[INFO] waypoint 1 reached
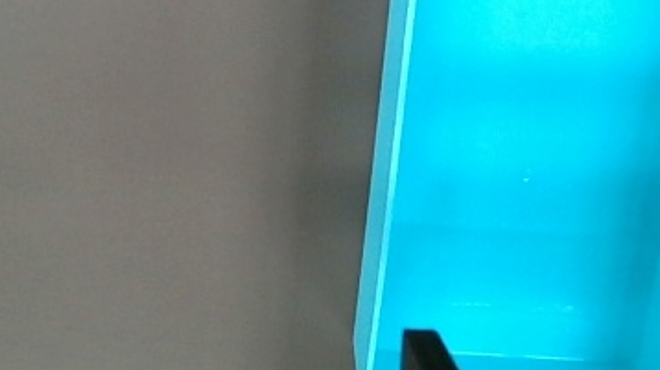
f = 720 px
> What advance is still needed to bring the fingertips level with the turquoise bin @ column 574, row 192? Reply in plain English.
347 millimetres or so.
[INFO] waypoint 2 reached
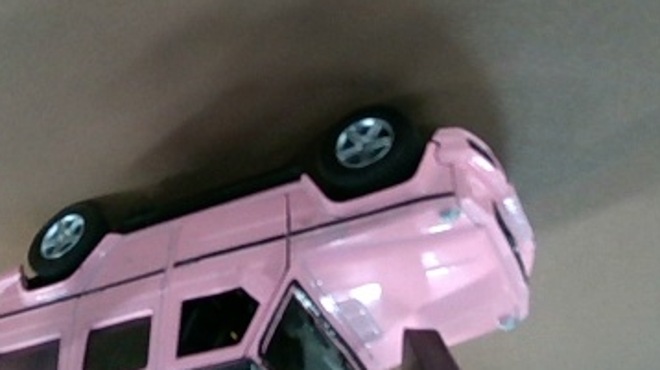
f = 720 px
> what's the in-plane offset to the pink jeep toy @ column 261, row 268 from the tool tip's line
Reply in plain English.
Shift it 14 millimetres right and 24 millimetres up.
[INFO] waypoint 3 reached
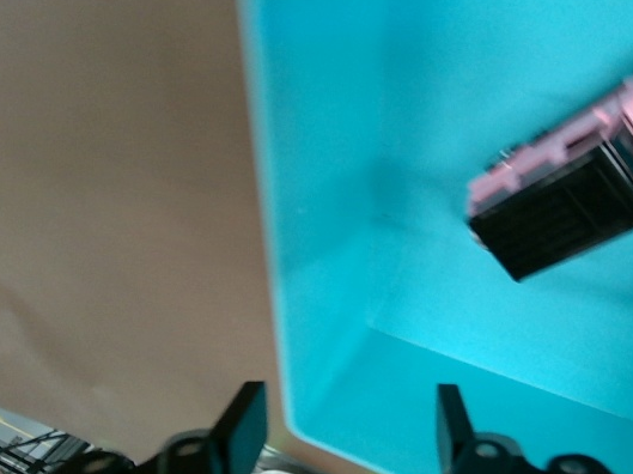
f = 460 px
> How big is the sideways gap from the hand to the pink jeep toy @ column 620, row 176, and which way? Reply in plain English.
Approximately 108 millimetres right.
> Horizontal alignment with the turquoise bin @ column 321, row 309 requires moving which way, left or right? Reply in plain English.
Going by the photo, left.
